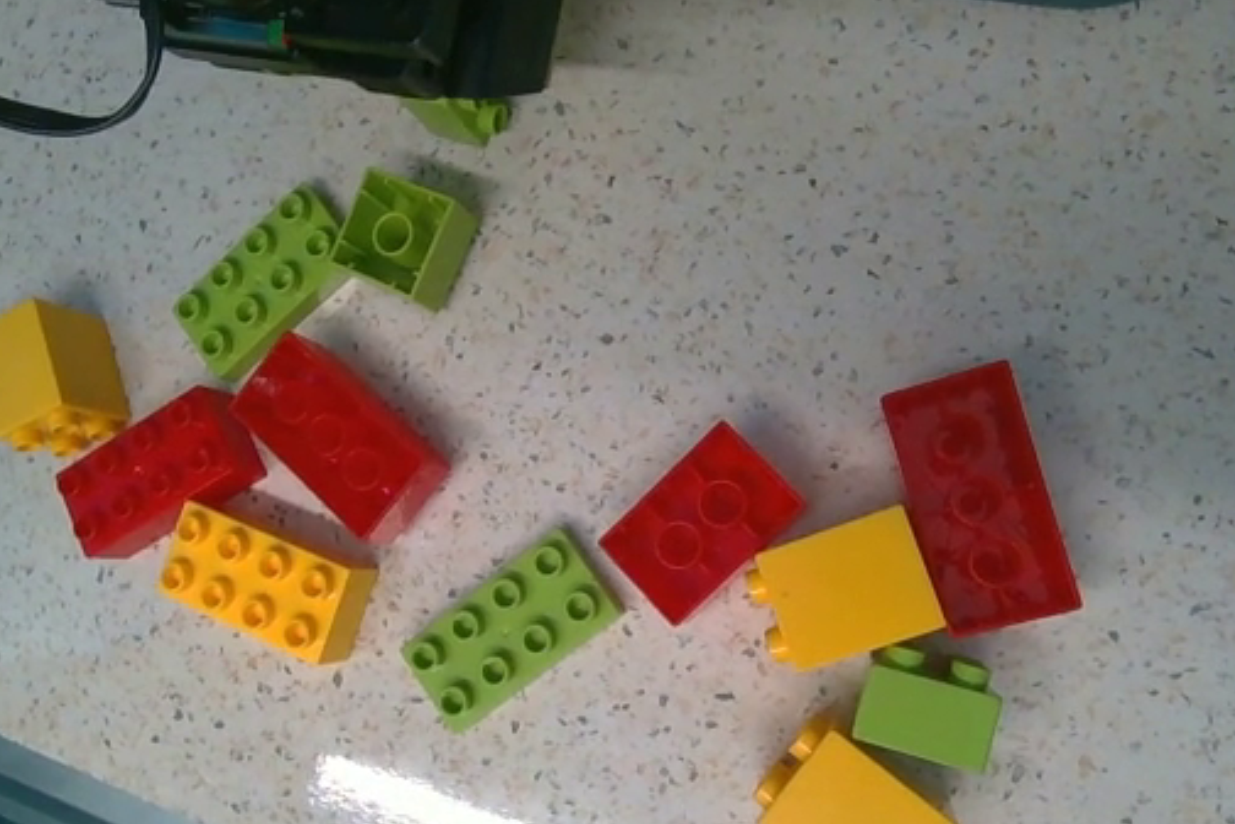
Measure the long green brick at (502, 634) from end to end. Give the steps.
Actual size ≈ 6.2 cm
Edge pixels: (427, 690), (591, 570)
Apparent size = sqrt((591 - 427)^2 + (690 - 570)^2) = 203 px
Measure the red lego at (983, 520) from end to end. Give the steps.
Actual size ≈ 6.4 cm
Edge pixels: (941, 378), (1015, 625)
Apparent size = sqrt((1015 - 941)^2 + (625 - 378)^2) = 258 px
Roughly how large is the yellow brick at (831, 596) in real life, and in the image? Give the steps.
Actual size ≈ 3.8 cm
Edge pixels: (775, 616), (923, 565)
Apparent size = sqrt((923 - 775)^2 + (616 - 565)^2) = 157 px
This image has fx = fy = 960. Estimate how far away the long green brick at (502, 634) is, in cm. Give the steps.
Distance from the camera = focal length * actual size / apparent size = 960 * 6.2 / 203 = 29.3 cm
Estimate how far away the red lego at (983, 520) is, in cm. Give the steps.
Distance from the camera = focal length * actual size / apparent size = 960 * 6.4 / 258 = 23.8 cm
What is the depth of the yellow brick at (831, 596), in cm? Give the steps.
Distance from the camera = focal length * actual size / apparent size = 960 * 3.8 / 157 = 23.2 cm
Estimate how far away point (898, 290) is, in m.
0.265
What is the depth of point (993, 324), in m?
0.258
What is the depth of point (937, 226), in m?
0.263
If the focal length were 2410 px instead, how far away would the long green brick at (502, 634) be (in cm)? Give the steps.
Distance from the camera = focal length * actual size / apparent size = 2410 * 6.2 / 203 = 73.6 cm
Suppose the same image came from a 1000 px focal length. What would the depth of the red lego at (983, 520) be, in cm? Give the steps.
Distance from the camera = focal length * actual size / apparent size = 1000 * 6.4 / 258 = 24.8 cm
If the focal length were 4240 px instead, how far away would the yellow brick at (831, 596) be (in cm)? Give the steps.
Distance from the camera = focal length * actual size / apparent size = 4240 * 3.8 / 157 = 102.6 cm
